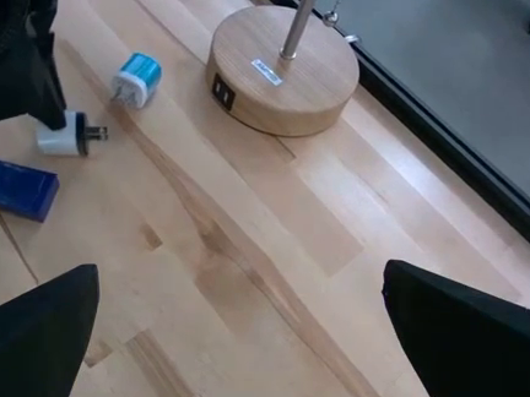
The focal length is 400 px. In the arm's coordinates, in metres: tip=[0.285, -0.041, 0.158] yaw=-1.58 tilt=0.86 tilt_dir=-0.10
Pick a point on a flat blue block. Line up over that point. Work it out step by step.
Flat blue block: pixel (4, 186)
Spot straight below the gripper: (198, 371)
Offset right in the picture ≈ -0.141 m
Offset up in the picture ≈ 0.115 m
Picture right, in the arm's axes = (cos(yaw), sin(yaw)) = (cos(-1.58), sin(-1.58)) = (-0.009, -1.000)
Picture up, in the arm's axes = (-sin(yaw), cos(yaw)) = (1.000, -0.009)
Move = offset right × picture right + offset up × picture up = -0.141 × (-0.009, -1.000) + 0.115 × (1.000, -0.009) = (0.116, 0.140) m
New position = tip + move = (0.285, -0.041) + (0.116, 0.140) = (0.401, 0.099) m
Distance to move = √(0.116² + 0.140²) = 0.182 m
Lined up before moving (within 0.02 m)? 0.182 ≥ 0.02, so no
